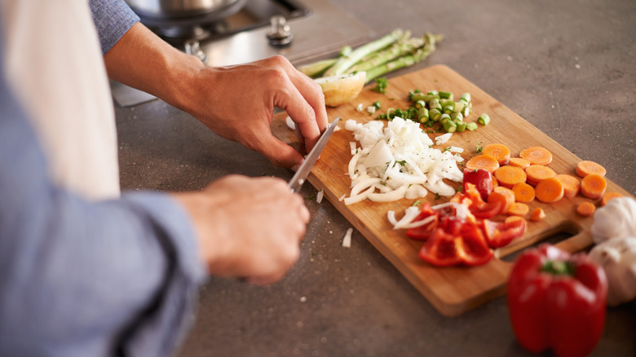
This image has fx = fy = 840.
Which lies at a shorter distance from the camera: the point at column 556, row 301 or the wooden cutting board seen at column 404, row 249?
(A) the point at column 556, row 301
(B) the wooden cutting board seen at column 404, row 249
A
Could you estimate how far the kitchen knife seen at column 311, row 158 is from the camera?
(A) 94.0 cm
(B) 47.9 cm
A
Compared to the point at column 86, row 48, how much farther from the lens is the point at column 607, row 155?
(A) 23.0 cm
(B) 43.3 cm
A
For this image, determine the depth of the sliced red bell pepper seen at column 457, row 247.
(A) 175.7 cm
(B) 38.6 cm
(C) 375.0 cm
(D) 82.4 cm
D
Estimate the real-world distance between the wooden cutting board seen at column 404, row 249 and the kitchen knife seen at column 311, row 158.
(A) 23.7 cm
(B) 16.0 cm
B
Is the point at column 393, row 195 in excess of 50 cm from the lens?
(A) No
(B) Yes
B
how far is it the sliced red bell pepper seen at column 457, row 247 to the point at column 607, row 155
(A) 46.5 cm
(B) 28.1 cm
B
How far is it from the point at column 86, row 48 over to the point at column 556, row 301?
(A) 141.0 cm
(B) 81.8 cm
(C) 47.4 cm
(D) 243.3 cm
C
